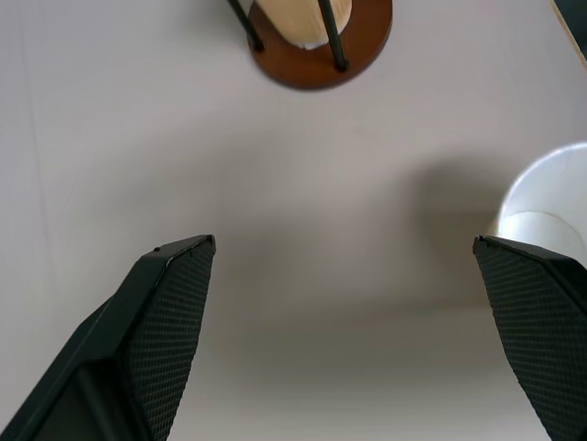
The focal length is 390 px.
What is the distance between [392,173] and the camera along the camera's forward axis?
24.3 cm

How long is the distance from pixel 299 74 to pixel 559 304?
22.2cm

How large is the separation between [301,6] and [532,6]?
14.7 cm

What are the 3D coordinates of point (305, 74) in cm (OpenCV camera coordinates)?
(0.8, -9.6, 25.4)

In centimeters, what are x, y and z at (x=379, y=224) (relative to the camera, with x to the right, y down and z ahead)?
(5.4, 0.3, 24.1)

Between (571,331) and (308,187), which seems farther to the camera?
(308,187)

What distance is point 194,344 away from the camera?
0.296 ft

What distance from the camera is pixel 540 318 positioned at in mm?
75

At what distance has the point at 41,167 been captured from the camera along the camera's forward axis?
31.9 centimetres

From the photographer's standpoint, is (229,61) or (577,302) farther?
(229,61)

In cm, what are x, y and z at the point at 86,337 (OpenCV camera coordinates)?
(-3.3, 1.9, 6.2)

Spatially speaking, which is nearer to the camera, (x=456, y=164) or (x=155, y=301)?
(x=155, y=301)

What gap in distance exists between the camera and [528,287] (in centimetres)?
7.9

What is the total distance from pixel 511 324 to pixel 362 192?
16.6cm

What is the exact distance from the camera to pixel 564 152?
6.04 inches

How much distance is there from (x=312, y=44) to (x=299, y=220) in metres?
0.115

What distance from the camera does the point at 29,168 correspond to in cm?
32.2

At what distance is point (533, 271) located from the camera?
0.077 meters

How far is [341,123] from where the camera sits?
0.255m

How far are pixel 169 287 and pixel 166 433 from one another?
0.028 metres

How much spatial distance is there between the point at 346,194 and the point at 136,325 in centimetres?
19.9
